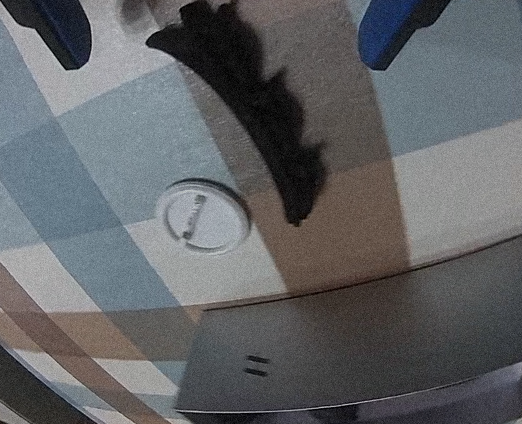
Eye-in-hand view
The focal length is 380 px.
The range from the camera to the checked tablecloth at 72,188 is 16.7 centimetres.
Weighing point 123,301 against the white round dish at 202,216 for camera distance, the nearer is the white round dish at 202,216.
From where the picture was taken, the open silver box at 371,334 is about 15.7 centimetres away.
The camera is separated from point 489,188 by 14.2 centimetres.
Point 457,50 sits 10.9 centimetres from the camera.
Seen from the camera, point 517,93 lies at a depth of 11.5 centimetres.
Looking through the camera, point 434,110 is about 12.5 centimetres away.
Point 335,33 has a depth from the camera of 11.2 centimetres.
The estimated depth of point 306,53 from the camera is 11.7 centimetres.
